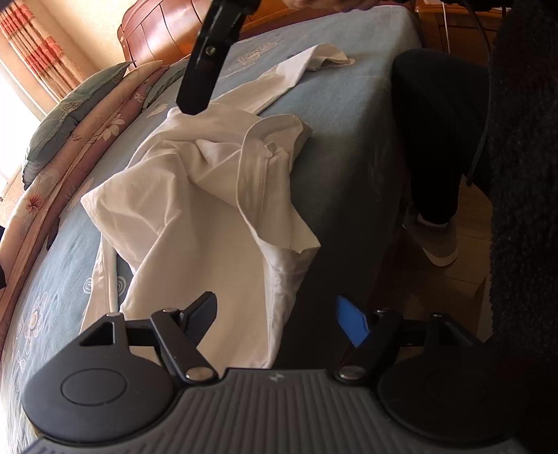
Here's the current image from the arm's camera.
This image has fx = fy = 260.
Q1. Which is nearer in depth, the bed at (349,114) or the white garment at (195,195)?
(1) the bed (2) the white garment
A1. (2) the white garment

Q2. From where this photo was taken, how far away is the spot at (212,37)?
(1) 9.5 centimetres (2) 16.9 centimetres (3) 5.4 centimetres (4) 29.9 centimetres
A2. (1) 9.5 centimetres

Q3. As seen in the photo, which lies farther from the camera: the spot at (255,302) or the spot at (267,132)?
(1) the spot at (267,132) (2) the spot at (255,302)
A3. (1) the spot at (267,132)

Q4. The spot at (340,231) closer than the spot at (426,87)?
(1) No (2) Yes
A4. (2) Yes

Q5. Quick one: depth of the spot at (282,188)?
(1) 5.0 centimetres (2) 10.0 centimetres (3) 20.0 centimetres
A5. (3) 20.0 centimetres

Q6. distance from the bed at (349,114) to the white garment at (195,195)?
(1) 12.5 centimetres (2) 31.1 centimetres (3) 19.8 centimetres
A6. (3) 19.8 centimetres

